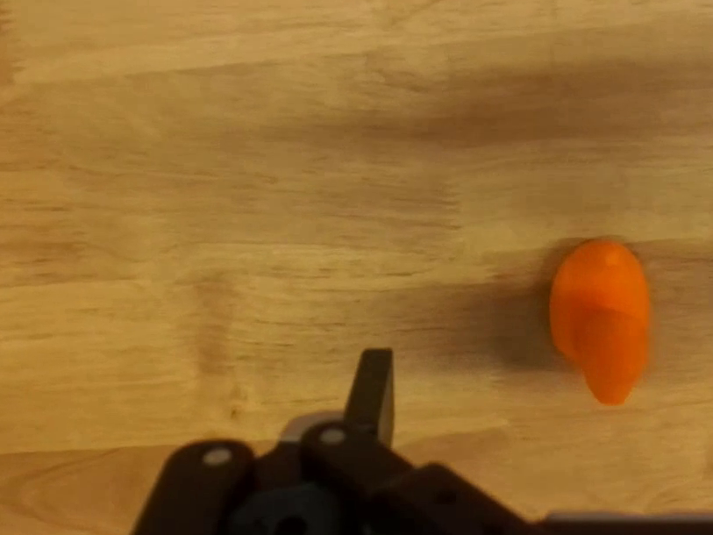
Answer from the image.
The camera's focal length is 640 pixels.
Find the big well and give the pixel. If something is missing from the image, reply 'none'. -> none
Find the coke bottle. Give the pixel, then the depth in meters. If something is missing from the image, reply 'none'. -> none
